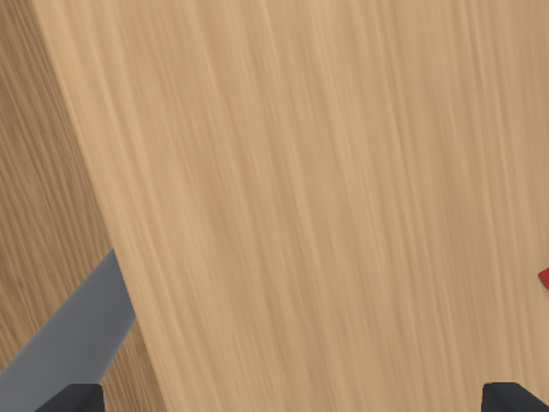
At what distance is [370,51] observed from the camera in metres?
0.219

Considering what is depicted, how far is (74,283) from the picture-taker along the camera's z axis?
125.2cm

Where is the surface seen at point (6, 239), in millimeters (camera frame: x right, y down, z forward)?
(-584, 74, 1228)

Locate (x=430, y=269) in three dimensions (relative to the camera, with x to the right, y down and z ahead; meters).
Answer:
(0.067, 0.027, 0.240)

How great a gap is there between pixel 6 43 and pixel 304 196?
109.6cm

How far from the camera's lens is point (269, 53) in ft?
0.718

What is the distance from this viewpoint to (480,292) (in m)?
0.243

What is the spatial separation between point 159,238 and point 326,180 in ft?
0.244

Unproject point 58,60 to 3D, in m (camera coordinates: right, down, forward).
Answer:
(-0.084, -0.057, 0.220)

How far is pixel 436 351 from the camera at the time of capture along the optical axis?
250 mm

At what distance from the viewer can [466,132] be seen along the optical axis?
22.6 cm

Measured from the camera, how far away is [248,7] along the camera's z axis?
0.705ft

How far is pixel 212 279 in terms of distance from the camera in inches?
9.52

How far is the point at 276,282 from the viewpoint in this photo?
24.2 centimetres

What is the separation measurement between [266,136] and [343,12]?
56 millimetres
